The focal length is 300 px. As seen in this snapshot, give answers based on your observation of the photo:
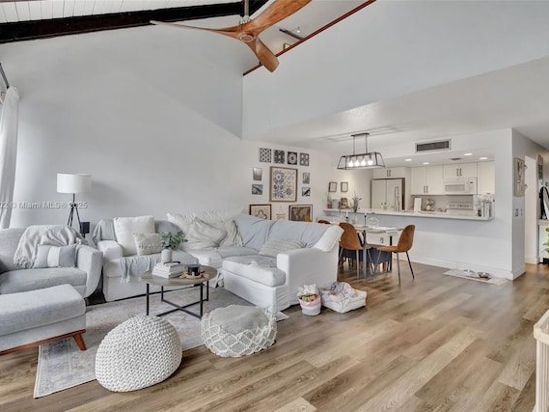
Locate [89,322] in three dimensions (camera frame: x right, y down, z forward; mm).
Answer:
(-1813, 1142, 2954)

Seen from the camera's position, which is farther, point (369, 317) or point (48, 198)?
point (48, 198)

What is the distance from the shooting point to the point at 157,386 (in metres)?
1.98

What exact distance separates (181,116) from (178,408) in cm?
434

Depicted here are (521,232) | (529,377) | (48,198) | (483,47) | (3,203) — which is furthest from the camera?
(521,232)

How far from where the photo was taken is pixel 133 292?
3.70 meters

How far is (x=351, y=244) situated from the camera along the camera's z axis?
465 centimetres

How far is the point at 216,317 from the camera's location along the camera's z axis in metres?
2.51

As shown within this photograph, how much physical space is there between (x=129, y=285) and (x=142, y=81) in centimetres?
304

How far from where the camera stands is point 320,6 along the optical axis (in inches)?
196

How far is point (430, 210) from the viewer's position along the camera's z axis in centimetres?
767

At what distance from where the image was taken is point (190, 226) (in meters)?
4.71

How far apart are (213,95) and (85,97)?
2.02 meters

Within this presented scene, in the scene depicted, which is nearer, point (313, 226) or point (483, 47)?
point (483, 47)

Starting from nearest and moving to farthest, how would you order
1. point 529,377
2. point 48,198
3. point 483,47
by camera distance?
point 529,377
point 483,47
point 48,198

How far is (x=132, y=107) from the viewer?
4.55 m

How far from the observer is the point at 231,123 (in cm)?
563

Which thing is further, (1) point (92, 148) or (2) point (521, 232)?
(2) point (521, 232)

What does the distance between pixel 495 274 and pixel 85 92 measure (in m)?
6.71

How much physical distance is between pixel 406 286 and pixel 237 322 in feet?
9.28

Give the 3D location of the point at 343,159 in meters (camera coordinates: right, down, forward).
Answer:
(1.65, -1.12, 7.32)

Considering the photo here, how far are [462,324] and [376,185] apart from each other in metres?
5.83

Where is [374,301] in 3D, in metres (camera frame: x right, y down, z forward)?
(1.20, 1.14, 3.64)
